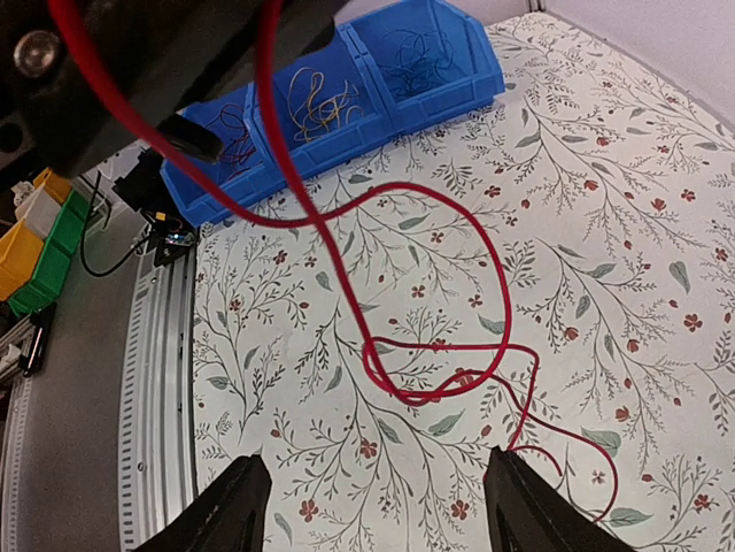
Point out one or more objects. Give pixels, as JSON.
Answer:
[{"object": "red cable", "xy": [345, 265]}, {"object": "thinner red wire", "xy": [578, 436]}]

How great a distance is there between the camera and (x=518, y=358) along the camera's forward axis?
0.949 feet

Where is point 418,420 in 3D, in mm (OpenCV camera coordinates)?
(39, 115, 292)

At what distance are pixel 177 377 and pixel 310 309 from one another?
0.607ft

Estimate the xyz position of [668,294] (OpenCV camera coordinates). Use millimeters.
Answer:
(251, 18, 262)

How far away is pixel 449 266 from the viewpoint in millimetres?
360

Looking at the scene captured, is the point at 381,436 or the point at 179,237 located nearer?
the point at 381,436

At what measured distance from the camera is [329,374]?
34.4cm

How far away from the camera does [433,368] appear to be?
31.2 cm

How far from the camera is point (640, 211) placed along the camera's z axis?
1.023 feet

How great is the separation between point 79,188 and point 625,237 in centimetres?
95.8

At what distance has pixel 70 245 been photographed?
72.2cm

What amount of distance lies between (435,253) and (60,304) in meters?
0.758

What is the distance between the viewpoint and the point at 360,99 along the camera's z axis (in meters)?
0.572

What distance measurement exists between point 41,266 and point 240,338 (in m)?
0.593

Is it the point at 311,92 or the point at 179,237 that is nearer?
the point at 179,237

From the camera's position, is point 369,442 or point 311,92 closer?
point 369,442

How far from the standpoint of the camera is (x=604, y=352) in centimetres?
26.3
